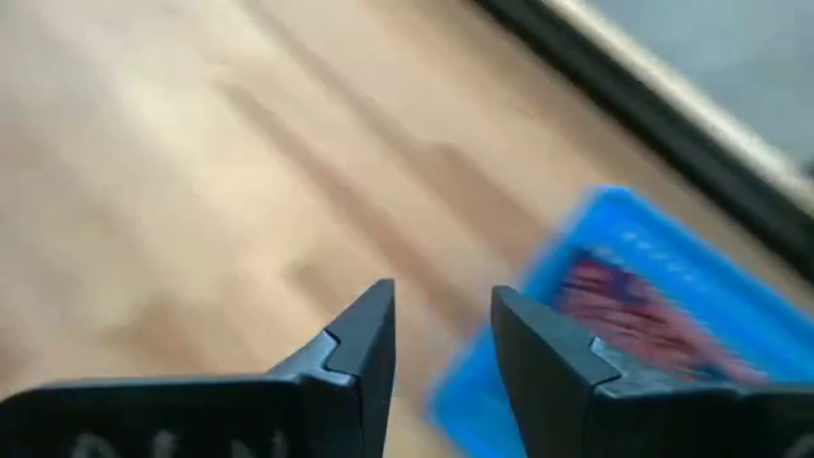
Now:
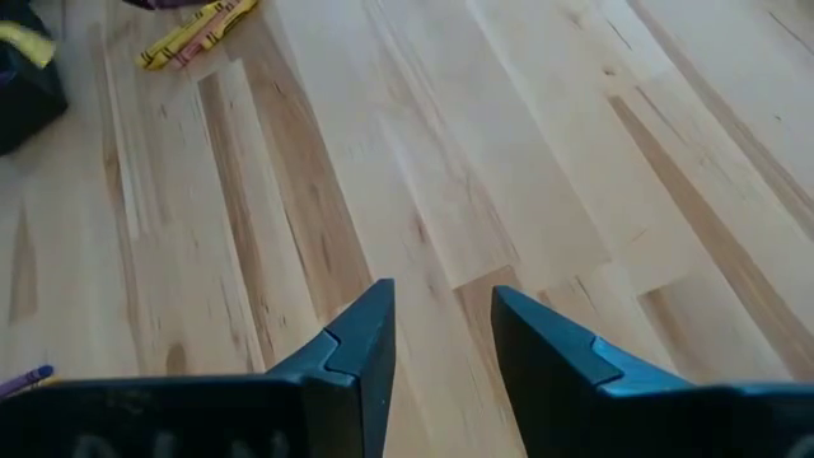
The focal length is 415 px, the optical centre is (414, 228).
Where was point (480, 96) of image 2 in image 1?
[97, 115]
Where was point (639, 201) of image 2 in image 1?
[268, 181]
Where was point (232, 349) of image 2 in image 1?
out of view
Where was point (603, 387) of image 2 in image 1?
on the gripper
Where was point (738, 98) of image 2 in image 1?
[333, 59]
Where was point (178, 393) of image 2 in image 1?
on the gripper
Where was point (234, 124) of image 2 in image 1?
out of view
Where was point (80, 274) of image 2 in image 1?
out of view
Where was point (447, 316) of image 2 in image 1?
[109, 363]
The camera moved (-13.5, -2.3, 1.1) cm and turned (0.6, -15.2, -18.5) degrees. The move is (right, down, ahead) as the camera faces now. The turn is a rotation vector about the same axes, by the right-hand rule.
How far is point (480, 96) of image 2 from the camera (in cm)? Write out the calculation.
Match in image 1: (97, 115)
Lens distortion: small
Without the rotation = (97, 115) rotated by (-0.6, 15.2, 18.5) degrees = (286, 68)
Disparity in x = 286 - 480 = -194 px
Pixels from centre = 286 - 414 = -128 px
Depth = (focal length × move right - pixels from centre × move ahead) / disparity = (415 × (-13.5) - (-128) × 1.1) / (-194) = (-5602.5 - (-140.8)) / (-194) = -5461.7 / (-194) = 28.2 cm
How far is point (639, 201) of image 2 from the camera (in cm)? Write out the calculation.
Match in image 1: (268, 181)
Lens distortion: small
Without the rotation = (268, 181) rotated by (-0.6, 15.2, 18.5) degrees = (402, 163)
Disparity in x = 402 - 639 = -237 px
Pixels from centre = 402 - 414 = -12 px
Depth = (focal length × move right - pixels from centre × move ahead) / disparity = (415 × (-13.5) - (-12) × 1.1) / (-237) = (-5602.5 - (-13.2)) / (-237) = -5589.3 / (-237) = 23.6 cm
